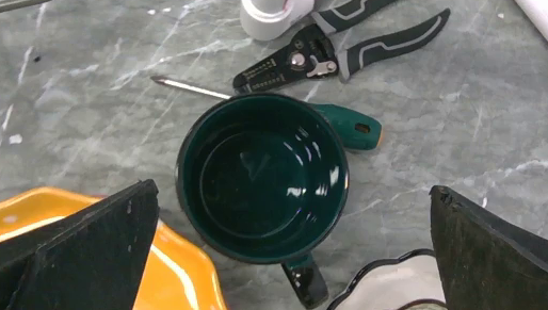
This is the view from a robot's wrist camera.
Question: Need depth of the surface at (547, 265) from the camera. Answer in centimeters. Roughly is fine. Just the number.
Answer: 8

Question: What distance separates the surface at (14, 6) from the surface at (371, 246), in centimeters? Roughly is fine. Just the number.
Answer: 29

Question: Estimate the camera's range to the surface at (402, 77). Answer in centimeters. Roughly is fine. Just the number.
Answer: 34

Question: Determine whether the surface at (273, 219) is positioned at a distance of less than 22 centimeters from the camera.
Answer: no

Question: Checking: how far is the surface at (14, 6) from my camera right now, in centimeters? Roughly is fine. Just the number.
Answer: 31

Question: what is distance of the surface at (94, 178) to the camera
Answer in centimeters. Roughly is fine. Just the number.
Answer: 31

